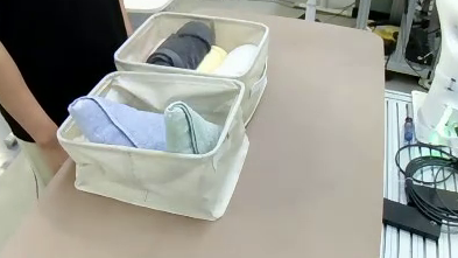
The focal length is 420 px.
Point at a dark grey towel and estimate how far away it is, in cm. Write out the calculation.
Location: (185, 48)
Opposite edges: (171, 36), (199, 64)
Apparent span = √((199 − 171)² + (64 − 36)²) = 40 px
Physical span ≈ 8.2 cm
Distance from the camera = focal length × physical span / apparent span = 420 × 8.2 / 40 = 86.1 cm
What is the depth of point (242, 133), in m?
0.771
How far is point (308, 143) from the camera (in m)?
0.822
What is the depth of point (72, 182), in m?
0.735
